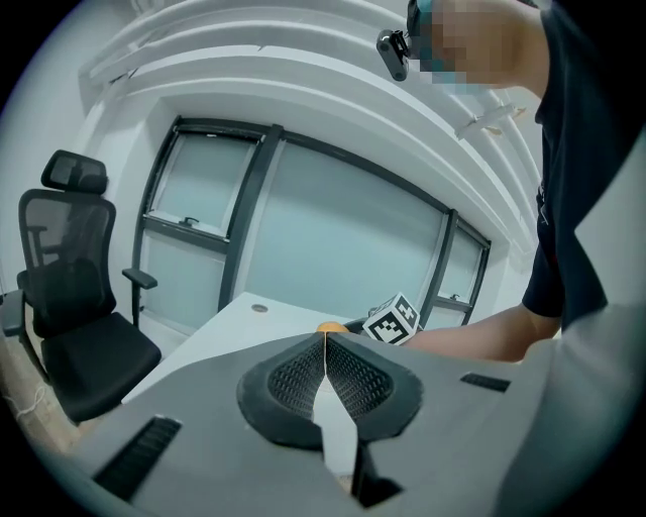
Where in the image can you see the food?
(329, 328)

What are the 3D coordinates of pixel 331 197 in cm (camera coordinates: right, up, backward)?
(5.7, 44.8, -109.1)

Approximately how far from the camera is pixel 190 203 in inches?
36.29

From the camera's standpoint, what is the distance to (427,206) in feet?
4.056

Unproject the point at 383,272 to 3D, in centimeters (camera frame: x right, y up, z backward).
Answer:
(49.9, -12.5, -123.5)

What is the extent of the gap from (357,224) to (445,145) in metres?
0.906

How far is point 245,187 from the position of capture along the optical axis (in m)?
0.889

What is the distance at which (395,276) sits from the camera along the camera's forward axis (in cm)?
126.2

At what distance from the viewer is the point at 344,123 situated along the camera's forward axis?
732mm

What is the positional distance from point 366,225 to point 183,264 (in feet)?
4.911

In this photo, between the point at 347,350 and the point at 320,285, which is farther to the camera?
the point at 320,285

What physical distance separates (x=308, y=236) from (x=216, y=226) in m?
0.695

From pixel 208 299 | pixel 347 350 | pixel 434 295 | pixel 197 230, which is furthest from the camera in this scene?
pixel 434 295

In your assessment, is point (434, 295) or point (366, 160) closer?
point (366, 160)

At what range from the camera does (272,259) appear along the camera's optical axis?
1.078 metres

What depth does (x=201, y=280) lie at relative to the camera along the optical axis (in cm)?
99.1

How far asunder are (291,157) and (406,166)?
84.9 centimetres

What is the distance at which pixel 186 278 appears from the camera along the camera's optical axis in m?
0.969
